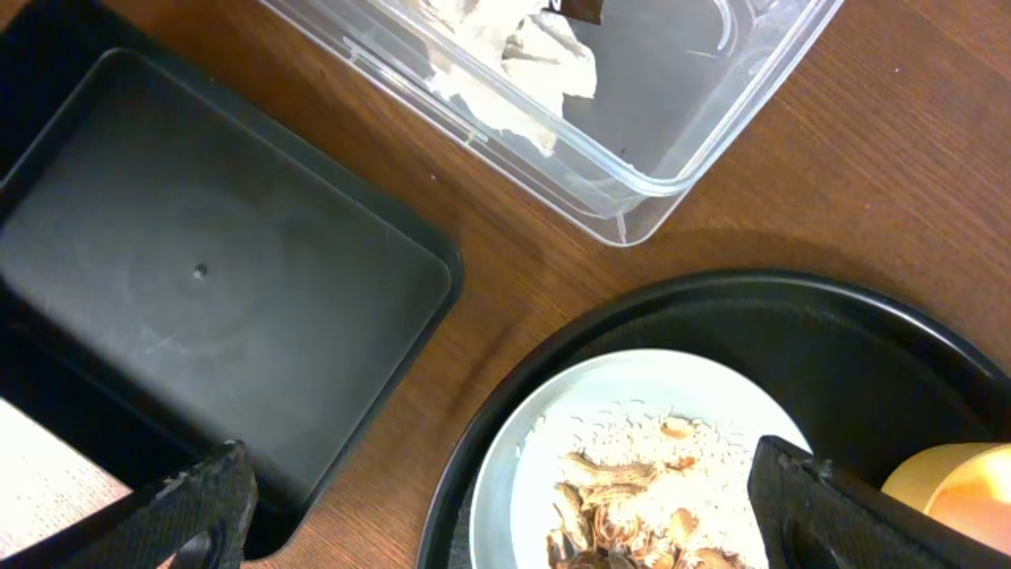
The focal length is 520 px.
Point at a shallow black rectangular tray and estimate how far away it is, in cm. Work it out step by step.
Position in the image: (233, 290)
Endpoints: (55, 431), (263, 114)
Span in pixels = sqrt((263 - 55)**2 + (431 - 114)**2) = 379 px
Actual span ~ 19.6 cm
Depth = focal length * actual span / span in pixels = 520 * 19.6 / 379 = 26.9 cm
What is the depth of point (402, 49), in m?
0.304
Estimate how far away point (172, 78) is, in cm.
30.4
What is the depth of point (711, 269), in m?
0.300
